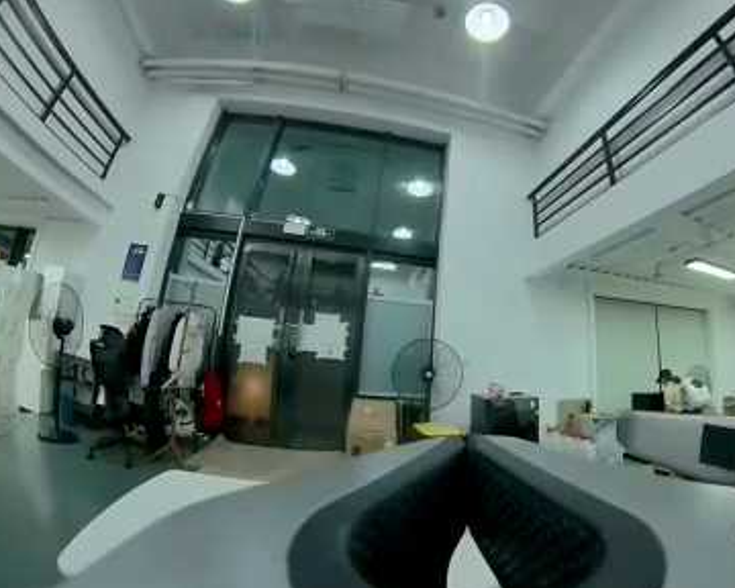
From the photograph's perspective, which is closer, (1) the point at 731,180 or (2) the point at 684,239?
(1) the point at 731,180

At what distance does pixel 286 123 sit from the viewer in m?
5.235

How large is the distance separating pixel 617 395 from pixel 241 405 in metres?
5.932

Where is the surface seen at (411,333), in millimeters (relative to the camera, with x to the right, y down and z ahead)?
(619, 582, 4494)

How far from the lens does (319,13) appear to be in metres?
3.786

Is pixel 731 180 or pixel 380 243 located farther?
pixel 380 243

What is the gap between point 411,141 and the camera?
5.233 meters

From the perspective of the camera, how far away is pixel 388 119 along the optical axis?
485.3 cm

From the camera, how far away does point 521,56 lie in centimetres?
372.1

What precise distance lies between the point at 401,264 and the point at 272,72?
3783 millimetres

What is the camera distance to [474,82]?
14.634 ft

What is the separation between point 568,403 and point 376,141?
5.437 meters

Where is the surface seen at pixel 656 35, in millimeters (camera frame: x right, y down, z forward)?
(3047, -3092, 1876)

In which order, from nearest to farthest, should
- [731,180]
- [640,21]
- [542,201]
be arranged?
1. [731,180]
2. [640,21]
3. [542,201]

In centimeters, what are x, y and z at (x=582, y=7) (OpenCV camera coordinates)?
(258.6, -400.6, 257.2)

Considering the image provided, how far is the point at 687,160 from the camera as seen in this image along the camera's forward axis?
157.2cm

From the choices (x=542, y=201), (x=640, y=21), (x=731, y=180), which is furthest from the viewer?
(x=542, y=201)

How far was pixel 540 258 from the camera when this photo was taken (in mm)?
3967

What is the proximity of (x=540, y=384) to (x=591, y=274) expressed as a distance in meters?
2.206

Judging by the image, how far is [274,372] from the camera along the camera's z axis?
4.336 metres

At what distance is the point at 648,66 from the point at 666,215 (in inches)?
77.62

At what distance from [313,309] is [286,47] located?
4.563 meters

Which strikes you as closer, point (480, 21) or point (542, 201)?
point (480, 21)
